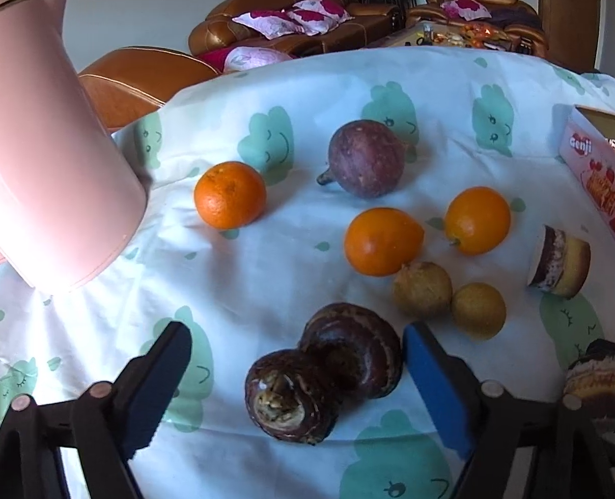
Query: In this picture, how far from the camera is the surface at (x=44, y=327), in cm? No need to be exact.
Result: 16
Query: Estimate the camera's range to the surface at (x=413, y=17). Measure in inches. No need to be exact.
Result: 98
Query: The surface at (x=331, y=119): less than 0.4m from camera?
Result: yes
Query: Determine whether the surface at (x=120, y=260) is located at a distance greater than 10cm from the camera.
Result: yes
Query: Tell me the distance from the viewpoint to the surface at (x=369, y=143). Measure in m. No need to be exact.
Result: 0.17
